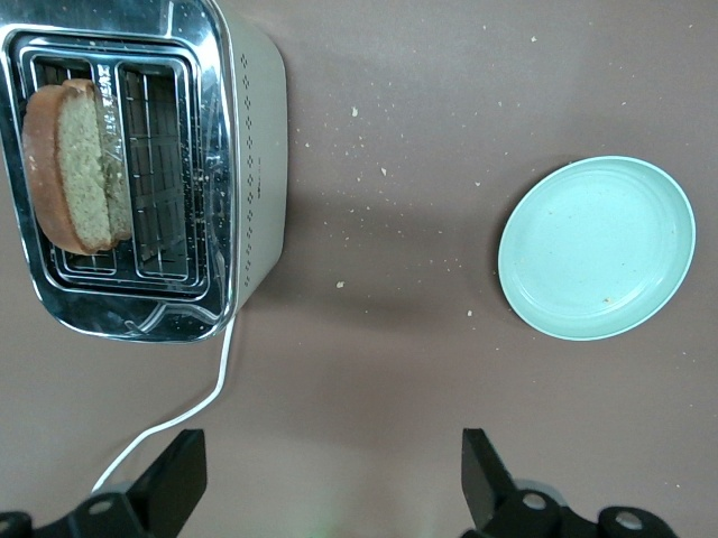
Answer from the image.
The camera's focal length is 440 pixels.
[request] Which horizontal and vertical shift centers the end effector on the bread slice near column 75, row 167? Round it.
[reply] Left by 16cm / up by 12cm
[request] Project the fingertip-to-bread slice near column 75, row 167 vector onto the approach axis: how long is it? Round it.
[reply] Roughly 10cm
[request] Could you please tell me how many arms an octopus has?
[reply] Eight arms.
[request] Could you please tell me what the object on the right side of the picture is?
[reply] A light turquoise plate.
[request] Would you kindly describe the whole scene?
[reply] A toaster with a shiny metal top sits at the upper left of a greyish-brown surface, with a slice of bread in one slot and a white cord trailing below. A pale turquoise plate lies to the right, and small crumbs are scattered around. Two black gripper fingers reach in from the bottom edge.
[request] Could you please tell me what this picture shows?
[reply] It shows a toaster holding a slice of bread and a round plate on a crumb-strewn surface, seen from above with black gripper fingers at the bottom edge.
